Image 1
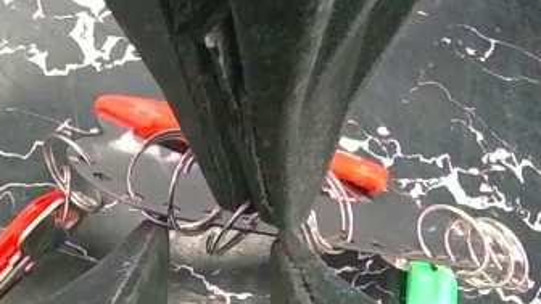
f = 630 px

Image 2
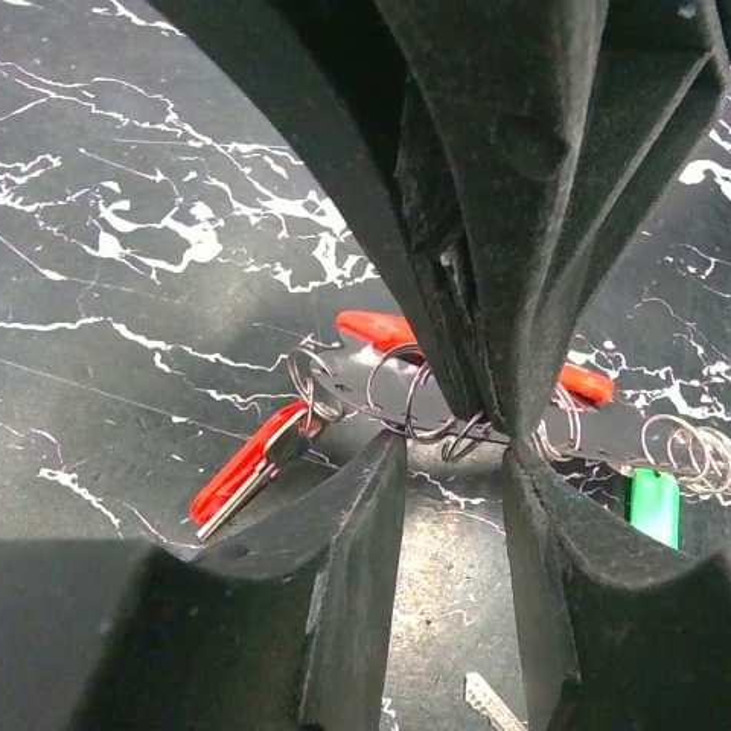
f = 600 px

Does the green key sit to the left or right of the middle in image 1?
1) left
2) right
2) right
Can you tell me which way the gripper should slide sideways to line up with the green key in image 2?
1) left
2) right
2) right
